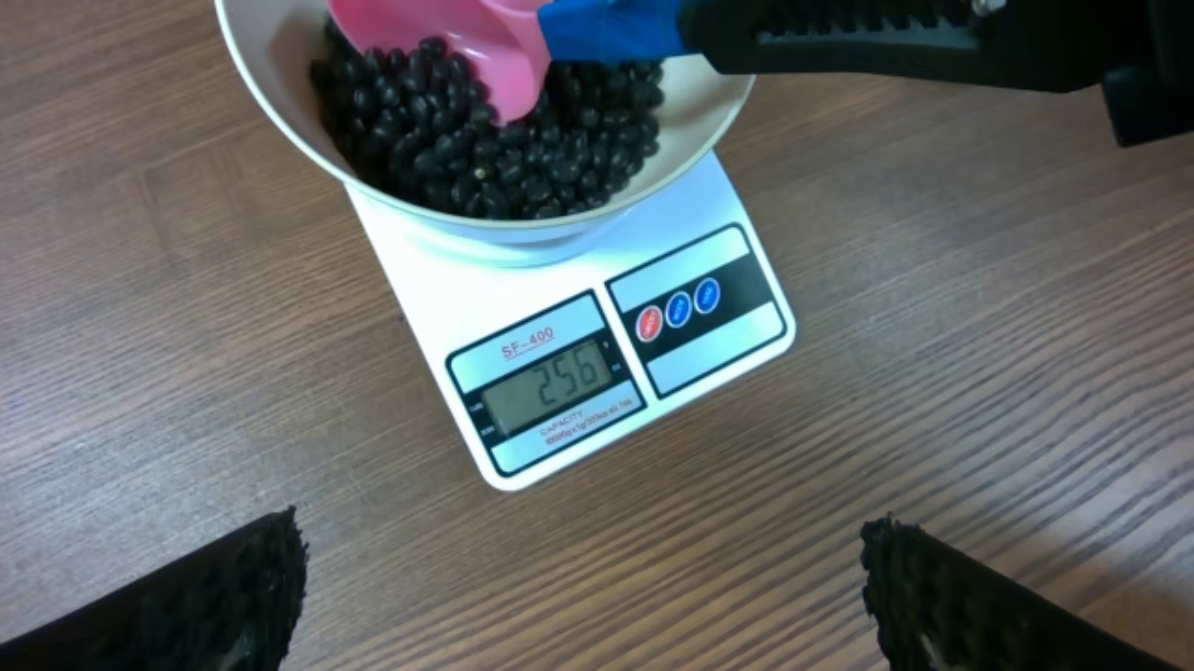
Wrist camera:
Input: the display seen at (566,375), width
Output: around 2.1 centimetres
Input: I want to know how far the display seen at (566,375) is from the camera.
Output: around 25.5 centimetres
Input: Depth estimate for the bowl, please.
Output: around 19.5 centimetres
Input: Estimate the real-world distance between the blue handle seen at (607,30) and the pink scoop seen at (491,30).
Output: around 6.0 centimetres
Input: What is the real-world size of the display seen at (566,375) at its longest?
Output: around 5.2 centimetres
